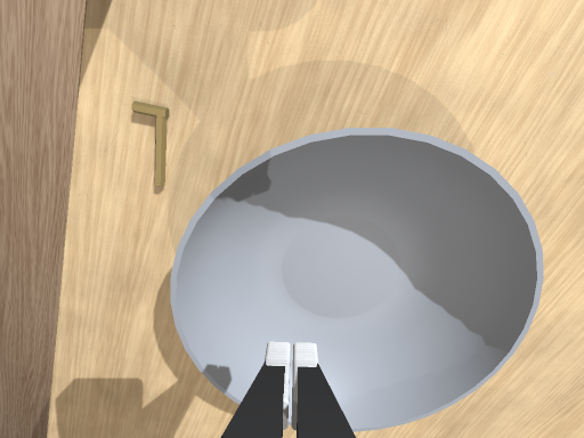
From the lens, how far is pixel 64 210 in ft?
3.549

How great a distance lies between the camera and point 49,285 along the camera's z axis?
3.975 ft

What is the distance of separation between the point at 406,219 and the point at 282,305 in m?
0.100

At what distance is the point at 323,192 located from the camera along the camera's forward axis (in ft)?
0.552

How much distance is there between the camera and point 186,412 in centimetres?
25.4

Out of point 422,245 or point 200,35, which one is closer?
point 200,35

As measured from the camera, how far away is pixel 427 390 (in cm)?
18.8

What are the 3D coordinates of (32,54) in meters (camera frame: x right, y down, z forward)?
(-0.788, -0.500, 0.887)

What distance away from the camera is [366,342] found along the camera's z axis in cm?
20.9

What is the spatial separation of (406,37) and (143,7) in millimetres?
130

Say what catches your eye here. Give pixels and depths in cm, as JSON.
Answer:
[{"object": "bowl", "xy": [361, 272], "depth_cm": 19.3}, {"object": "hex key", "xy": [160, 136], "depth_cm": 16.0}]

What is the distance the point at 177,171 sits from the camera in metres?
0.173

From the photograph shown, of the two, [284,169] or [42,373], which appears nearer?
[284,169]

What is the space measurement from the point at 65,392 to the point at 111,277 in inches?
5.25

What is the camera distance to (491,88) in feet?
0.504

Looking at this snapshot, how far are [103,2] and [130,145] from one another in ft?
0.222

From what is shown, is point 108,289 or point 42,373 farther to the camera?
point 42,373

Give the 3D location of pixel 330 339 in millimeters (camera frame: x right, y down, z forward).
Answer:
(28, 87, 211)
